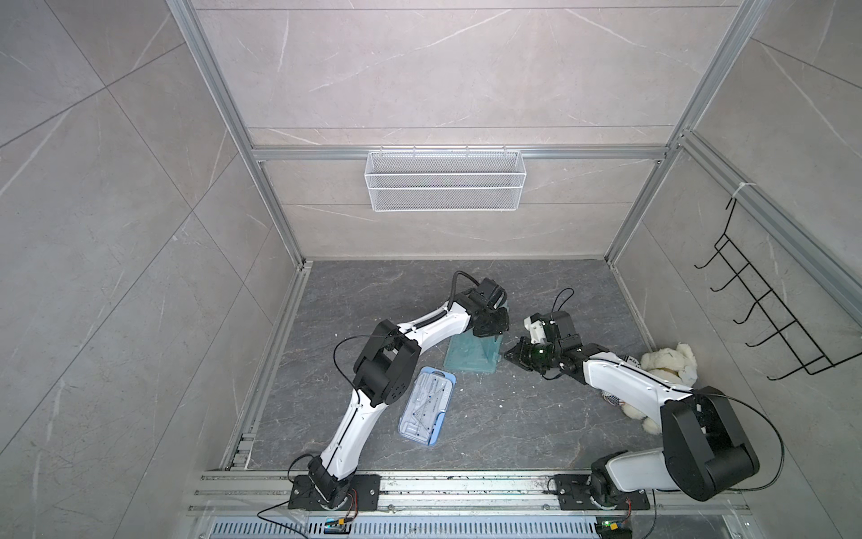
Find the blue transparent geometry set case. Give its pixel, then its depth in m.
(421, 418), 0.843 m
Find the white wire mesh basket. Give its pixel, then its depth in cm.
(466, 186), 90.1 cm
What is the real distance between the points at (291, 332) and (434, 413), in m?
0.524
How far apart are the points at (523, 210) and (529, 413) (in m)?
0.647
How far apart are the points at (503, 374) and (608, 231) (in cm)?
67.5
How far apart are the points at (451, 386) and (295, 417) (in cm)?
42.1
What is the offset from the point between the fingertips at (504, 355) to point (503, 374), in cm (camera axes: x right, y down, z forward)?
0.8, 6.5, 4.7
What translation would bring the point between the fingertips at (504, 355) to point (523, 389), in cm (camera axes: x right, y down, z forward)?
5.8, 9.9, 2.1
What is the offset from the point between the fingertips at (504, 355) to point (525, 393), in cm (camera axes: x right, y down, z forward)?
6.2, 10.8, 1.2
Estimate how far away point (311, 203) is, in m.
1.090
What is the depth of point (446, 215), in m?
1.127
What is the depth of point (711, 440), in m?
0.460
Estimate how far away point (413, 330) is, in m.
0.602
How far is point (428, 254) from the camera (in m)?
1.260
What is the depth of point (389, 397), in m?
0.568
